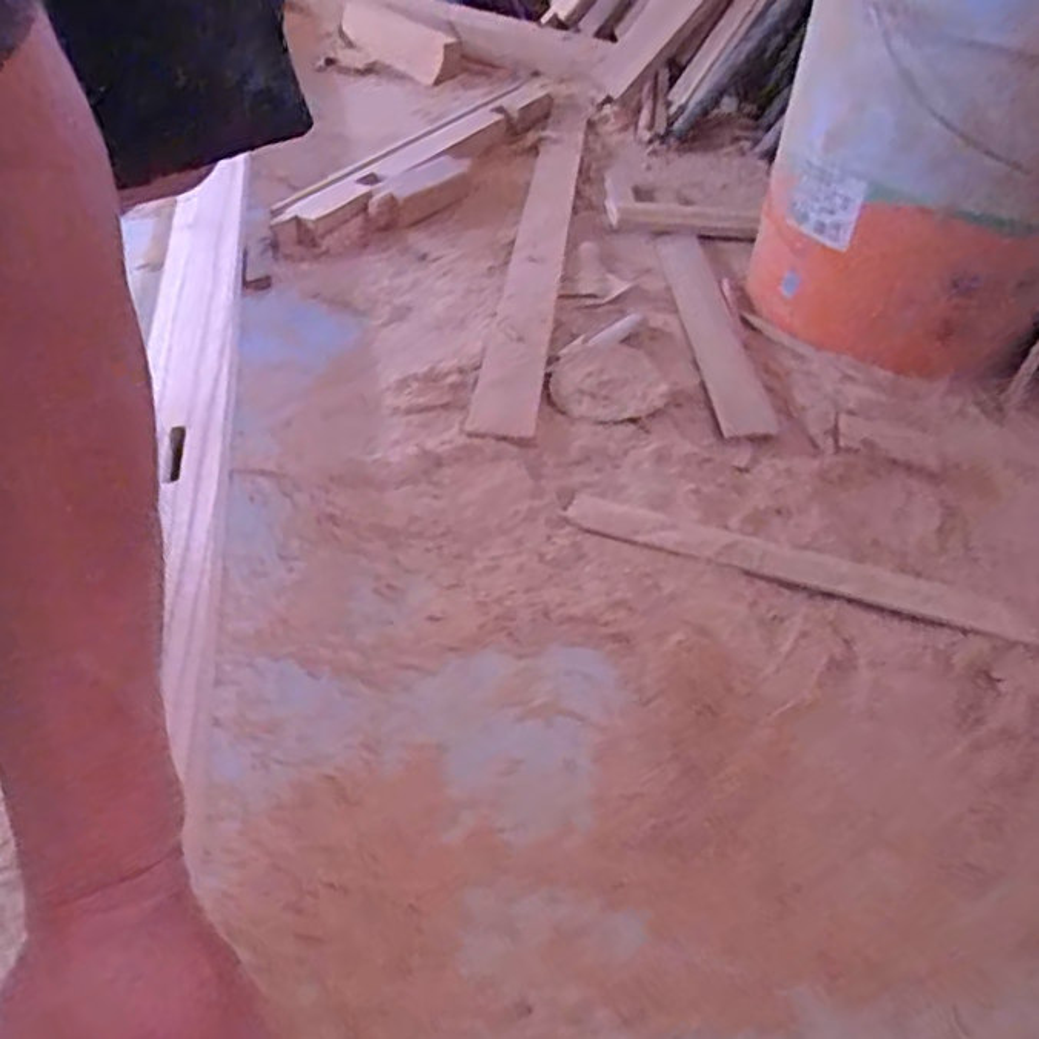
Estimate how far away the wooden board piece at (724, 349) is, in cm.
85.9
